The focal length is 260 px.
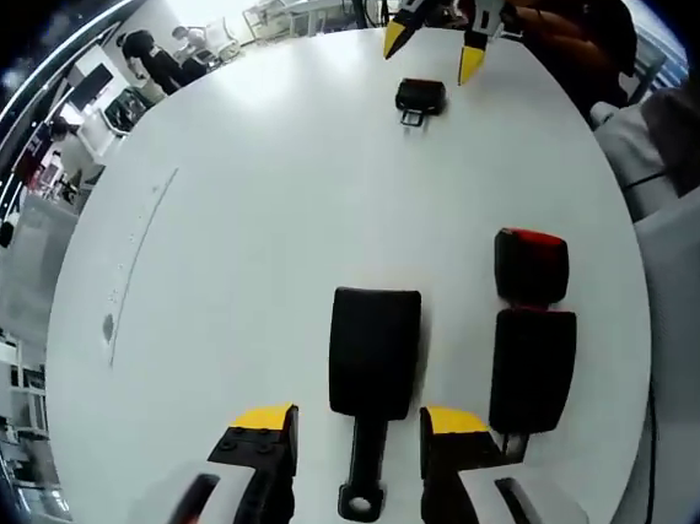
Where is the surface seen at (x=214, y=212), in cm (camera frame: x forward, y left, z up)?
(25.4, 14.8, 5.6)

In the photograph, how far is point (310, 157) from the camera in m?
0.249

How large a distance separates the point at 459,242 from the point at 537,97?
280mm

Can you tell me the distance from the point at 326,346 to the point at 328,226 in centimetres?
9.5

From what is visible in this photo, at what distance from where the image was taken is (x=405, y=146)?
22.7 centimetres

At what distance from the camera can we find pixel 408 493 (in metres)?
0.119

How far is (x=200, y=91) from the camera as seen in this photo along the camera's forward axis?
483 millimetres

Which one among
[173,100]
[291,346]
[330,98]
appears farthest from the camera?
[173,100]

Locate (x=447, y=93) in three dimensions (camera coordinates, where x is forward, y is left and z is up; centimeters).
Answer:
(25.4, -11.6, 20.9)

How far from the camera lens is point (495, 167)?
0.199 metres

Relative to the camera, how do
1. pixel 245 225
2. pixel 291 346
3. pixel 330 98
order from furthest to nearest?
1. pixel 330 98
2. pixel 245 225
3. pixel 291 346

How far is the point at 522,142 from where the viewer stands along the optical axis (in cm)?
20.4

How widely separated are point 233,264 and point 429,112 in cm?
25.1

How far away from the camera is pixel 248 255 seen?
21.9cm

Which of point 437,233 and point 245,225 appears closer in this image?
point 437,233

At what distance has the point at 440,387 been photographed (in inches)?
5.74

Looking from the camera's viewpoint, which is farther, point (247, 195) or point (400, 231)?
point (247, 195)

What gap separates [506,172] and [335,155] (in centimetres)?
16.2

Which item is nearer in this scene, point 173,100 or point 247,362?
point 247,362

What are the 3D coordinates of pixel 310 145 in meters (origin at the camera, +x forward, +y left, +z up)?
(0.257, 0.043, 0.125)

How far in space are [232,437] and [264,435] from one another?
12mm

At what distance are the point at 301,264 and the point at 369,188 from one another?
86 millimetres

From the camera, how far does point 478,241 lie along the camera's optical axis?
177mm
